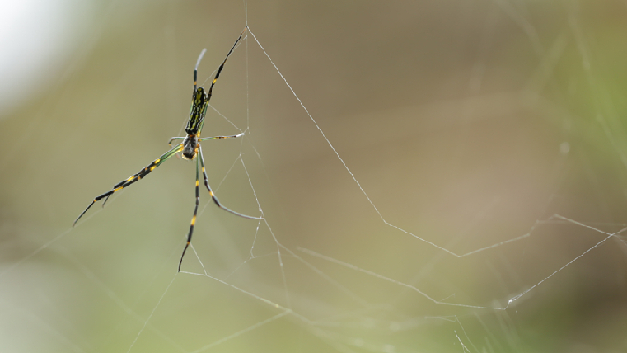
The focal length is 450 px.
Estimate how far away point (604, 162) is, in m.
0.149
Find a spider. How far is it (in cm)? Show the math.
Location: (184, 150)
Edges: (178, 269), (245, 26)
Size in the image = sqrt((245 - 178)**2 + (269 - 26)**2) = 252 px
Physical size ~ 6.2 cm
Distance = focal length * physical size / size in the image = 450 * 6.2 / 252 = 11.1 cm
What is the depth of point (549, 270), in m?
0.150
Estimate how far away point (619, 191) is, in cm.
14.4
